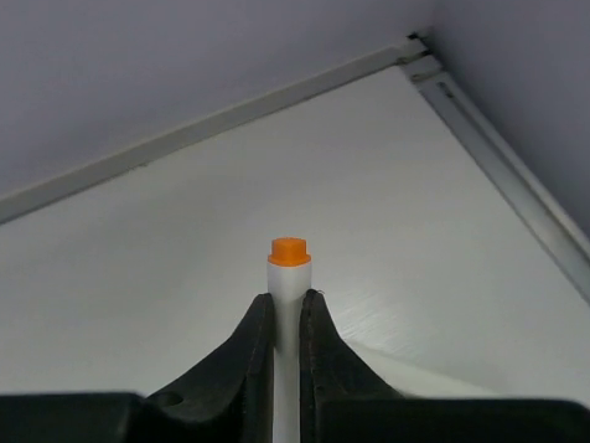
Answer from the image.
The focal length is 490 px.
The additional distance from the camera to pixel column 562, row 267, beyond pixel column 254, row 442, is 36.5 centimetres.
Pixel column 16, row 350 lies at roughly 40.1 centimetres from the camera.
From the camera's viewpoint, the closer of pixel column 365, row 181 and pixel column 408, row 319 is pixel column 408, row 319.
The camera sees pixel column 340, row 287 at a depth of 41.8 centimetres.
